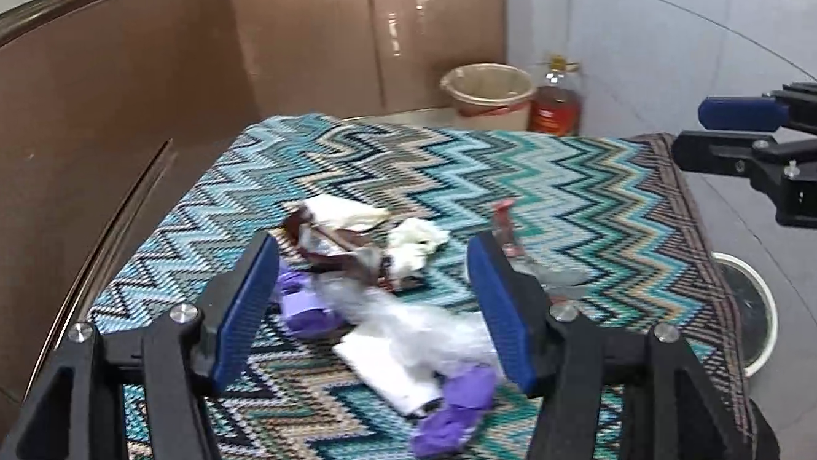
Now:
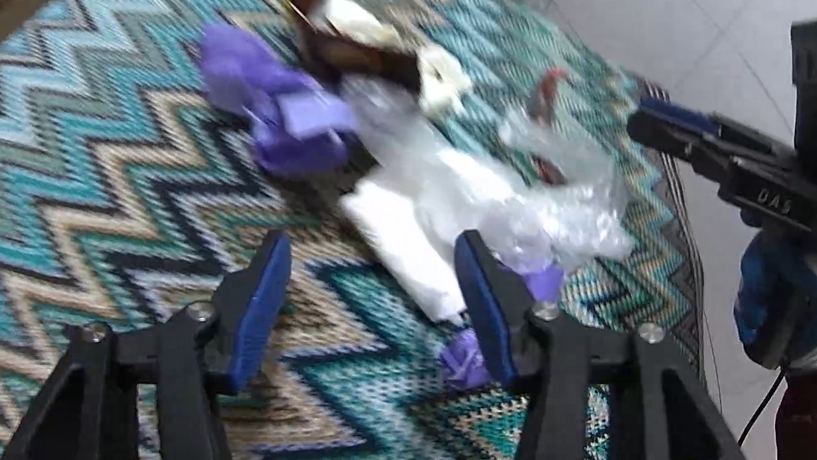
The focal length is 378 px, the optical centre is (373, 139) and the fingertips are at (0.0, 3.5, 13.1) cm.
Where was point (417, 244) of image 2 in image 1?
[386, 367]
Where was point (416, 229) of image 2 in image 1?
[389, 356]
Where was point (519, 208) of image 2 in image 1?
[440, 334]
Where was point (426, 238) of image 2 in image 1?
[395, 361]
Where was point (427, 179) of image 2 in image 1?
[384, 326]
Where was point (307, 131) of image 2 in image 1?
[300, 313]
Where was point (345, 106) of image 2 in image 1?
[317, 295]
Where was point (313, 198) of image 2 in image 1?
[325, 348]
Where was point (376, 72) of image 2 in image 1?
[336, 268]
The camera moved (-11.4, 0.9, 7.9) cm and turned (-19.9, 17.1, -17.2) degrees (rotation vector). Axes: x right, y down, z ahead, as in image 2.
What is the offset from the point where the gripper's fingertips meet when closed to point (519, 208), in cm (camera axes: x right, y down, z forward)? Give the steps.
Match in image 1: (440, 334)
Lens distortion: large, but it has little effect on this depth
With the camera's turn undone = (440, 334) rotated by (19.9, -17.1, 17.2) degrees = (289, 184)
Shift in x = 289 - 519 = -230 px
Pixels from centre = 289 - 373 = -84 px
Depth = (focal length · move right - pixels from centre · move ahead) / shift = (378 · (-11.4) - (-84) · 7.9) / (-230) = (-4309.2 - (-663.6)) / (-230) = -3645.6 / (-230) = 15.9 cm
Right of the camera ≈ 6.6 cm
Down from the camera ≈ 3.1 cm
From the fingertips = (right, down, depth) - fingertips = (6.6, 3.1, 15.9) - (0.0, 3.5, 13.1) = (6.6, -0.4, 2.8) cm
Between the fingers? no
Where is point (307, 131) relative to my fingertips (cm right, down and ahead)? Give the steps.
Match in image 1: (300, 313)
Lens distortion: too large to triangulate
Estimated depth ≈ 13.9 cm
Right of the camera = (x - centre x) · depth / focal length = (307 - 373) · 13.9 / 378 = -2.4 cm
Down from the camera = (y - centre y) · depth / focal length = (131 - 139) · 13.9 / 378 = -0.3 cm
From the fingertips = (right, down, depth) - fingertips = (-2.4, -0.3, 13.9) - (0.0, 3.5, 13.1) = (-2.4, -3.8, 0.8) cm
Between the fingers? no
